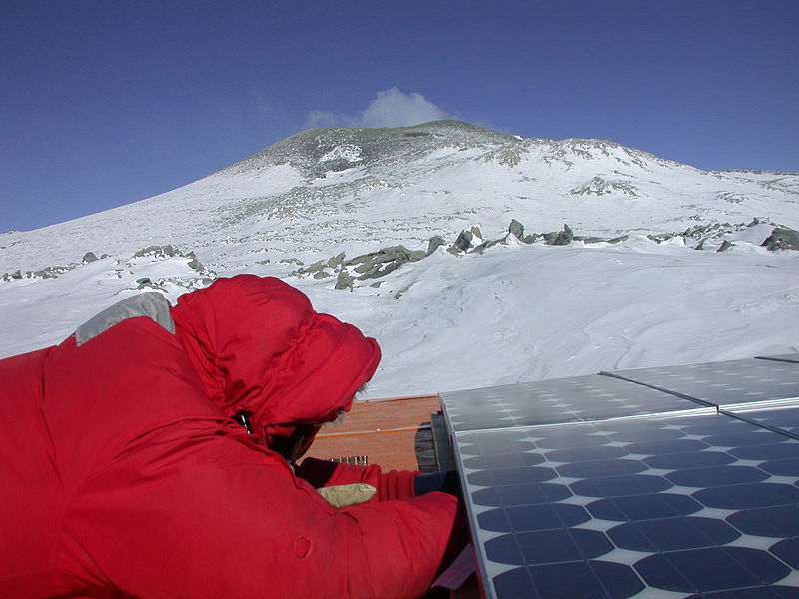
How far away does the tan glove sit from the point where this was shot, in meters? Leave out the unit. 1.34
